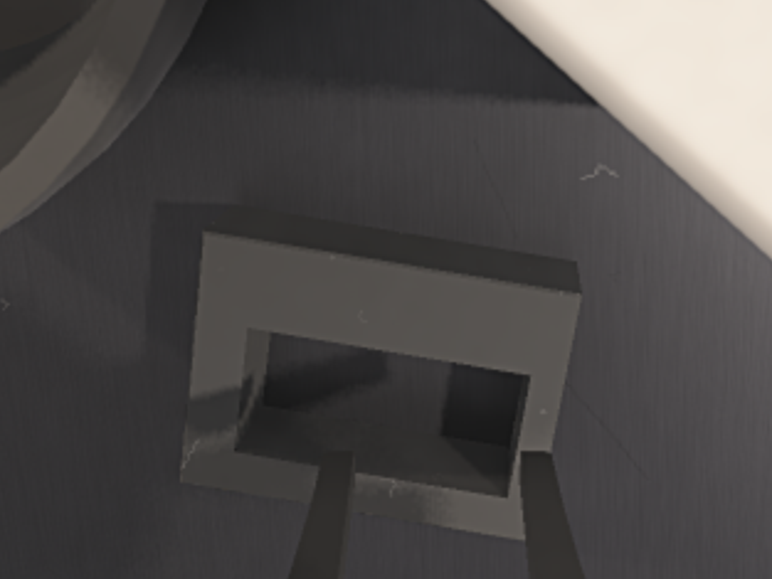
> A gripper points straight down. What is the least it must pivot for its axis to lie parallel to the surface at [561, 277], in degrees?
0°.
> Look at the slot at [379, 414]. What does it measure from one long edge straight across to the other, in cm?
2.3 centimetres.
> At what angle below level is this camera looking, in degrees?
70°.
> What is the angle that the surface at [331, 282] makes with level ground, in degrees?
0°.
